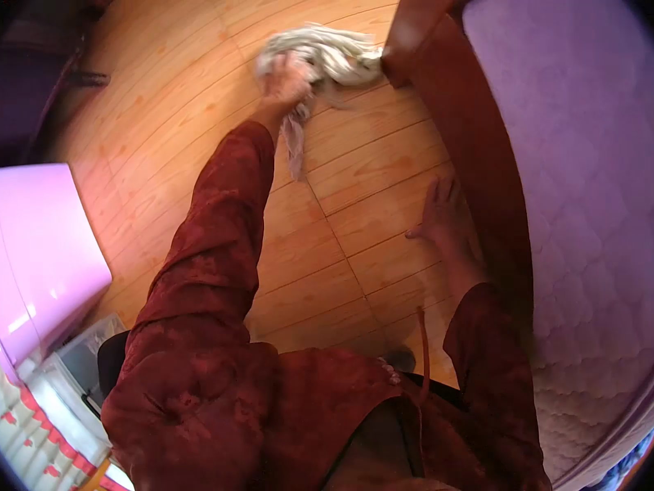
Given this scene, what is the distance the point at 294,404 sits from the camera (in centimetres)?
19.7

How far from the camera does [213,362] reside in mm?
121

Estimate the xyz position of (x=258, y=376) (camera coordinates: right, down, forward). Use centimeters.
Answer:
(-4.7, 8.9, 15.0)

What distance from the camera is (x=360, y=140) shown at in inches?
19.06

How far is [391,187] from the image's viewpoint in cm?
51.5

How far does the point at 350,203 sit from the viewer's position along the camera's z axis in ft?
1.704

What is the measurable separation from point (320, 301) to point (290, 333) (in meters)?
0.118

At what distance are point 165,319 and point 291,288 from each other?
1.399 ft

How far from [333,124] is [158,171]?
0.434m

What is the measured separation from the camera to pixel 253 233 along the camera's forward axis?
0.247 m

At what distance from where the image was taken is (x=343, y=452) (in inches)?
5.60

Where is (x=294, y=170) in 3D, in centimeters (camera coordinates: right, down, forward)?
(-6.5, -15.1, 48.6)

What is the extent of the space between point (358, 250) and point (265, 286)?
0.236m

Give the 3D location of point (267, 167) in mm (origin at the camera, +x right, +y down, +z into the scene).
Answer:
(-73, -96, 293)

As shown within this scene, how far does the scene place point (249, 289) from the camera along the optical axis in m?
0.219

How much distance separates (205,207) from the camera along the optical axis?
0.203 m
